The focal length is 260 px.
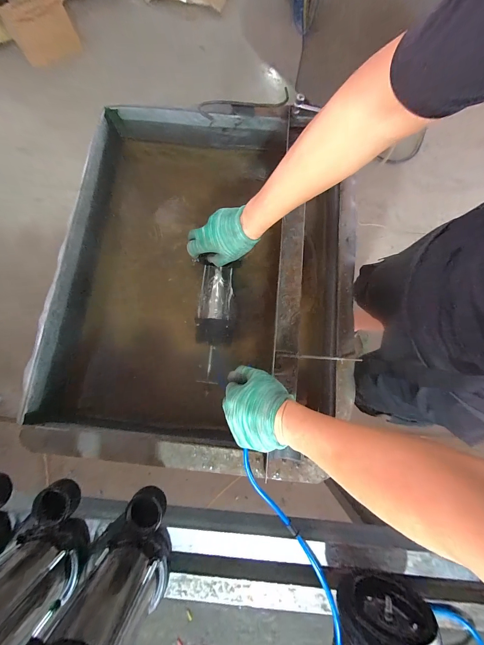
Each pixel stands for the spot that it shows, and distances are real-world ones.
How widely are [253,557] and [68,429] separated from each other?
38.2 centimetres

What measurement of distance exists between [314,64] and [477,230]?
63.75 inches

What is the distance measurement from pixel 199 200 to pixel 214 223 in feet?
0.938

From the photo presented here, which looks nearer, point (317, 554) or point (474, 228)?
point (474, 228)

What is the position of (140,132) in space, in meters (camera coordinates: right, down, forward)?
(-0.261, -0.496, 0.642)

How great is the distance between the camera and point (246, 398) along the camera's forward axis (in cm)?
39.2

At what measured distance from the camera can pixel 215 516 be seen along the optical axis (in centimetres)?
48.3

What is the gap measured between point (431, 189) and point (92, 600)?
86.78 inches

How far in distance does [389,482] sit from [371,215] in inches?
60.81

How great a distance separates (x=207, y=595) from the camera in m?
0.428

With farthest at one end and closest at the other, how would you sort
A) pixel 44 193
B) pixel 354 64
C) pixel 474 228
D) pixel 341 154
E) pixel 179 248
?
pixel 44 193
pixel 354 64
pixel 179 248
pixel 341 154
pixel 474 228

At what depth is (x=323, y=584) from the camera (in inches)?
16.82

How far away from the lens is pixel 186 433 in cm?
57.3

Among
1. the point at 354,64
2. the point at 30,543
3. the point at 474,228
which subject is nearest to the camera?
the point at 474,228

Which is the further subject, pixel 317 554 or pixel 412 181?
pixel 412 181

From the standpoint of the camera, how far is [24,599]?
0.344 meters

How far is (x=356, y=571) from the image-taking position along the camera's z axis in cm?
43.0

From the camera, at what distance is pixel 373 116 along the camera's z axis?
0.287 meters

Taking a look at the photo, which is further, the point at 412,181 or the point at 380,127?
the point at 412,181

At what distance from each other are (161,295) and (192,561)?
53.2cm

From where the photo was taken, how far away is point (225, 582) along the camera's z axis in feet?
1.424

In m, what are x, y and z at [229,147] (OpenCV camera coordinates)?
(-0.033, -0.465, 0.657)

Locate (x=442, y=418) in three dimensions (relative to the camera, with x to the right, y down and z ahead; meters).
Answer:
(0.349, 0.164, 0.464)
